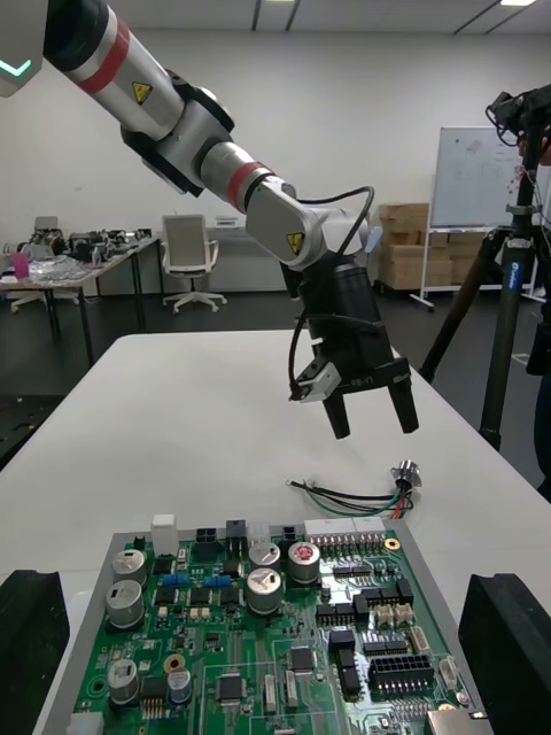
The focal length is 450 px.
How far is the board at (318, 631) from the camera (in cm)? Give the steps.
True size ≈ 17.2 cm
Endpoints: (99, 631), (440, 631)
Size in the image = 440 - 99 = 341 px
Distance = focal length × true size / size in the image = 450 × 17.2 / 341 = 22.7 cm
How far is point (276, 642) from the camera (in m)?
0.221
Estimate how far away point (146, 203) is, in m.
4.752
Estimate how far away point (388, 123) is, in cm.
457.9
